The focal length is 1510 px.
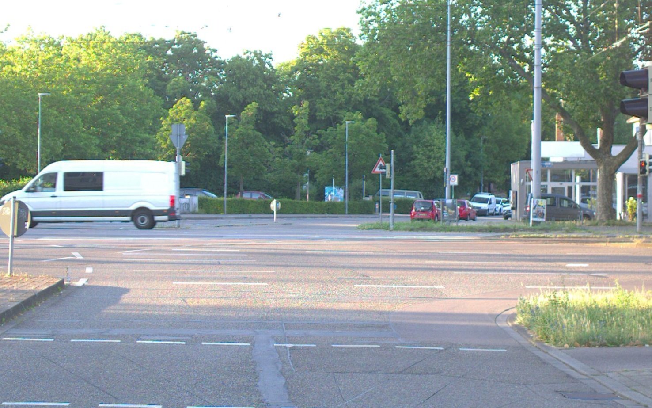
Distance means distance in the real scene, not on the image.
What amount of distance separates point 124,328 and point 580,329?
5.21 m

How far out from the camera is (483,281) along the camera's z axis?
26.7 m

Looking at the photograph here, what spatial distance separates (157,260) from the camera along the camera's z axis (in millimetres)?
30831

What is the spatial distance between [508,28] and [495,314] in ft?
155

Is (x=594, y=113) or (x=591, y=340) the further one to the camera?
(x=594, y=113)

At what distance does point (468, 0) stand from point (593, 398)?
53.3 metres

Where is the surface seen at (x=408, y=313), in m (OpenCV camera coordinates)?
(1.11, 1.47, 20.48)

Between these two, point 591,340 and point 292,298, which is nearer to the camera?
point 591,340

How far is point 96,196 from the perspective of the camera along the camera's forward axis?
55916 mm

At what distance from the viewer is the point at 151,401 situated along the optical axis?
38.4 ft

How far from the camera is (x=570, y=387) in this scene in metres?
13.4

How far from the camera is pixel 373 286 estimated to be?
82.9ft

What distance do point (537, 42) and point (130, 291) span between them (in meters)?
51.2

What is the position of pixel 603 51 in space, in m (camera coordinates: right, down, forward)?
(11.88, -6.51, 65.31)

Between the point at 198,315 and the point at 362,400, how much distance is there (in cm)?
736

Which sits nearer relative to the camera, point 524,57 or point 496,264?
point 496,264

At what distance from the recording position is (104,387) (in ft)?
40.7

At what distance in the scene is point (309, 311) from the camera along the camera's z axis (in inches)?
797

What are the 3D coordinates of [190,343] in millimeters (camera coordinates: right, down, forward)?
(-1441, 1472, 15999)

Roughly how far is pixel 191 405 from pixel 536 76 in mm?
60562

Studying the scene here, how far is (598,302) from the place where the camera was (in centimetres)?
2158

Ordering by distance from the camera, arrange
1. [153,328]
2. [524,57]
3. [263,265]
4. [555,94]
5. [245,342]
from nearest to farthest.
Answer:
[245,342]
[153,328]
[263,265]
[555,94]
[524,57]

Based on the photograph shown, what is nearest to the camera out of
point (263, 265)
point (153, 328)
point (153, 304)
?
point (153, 328)
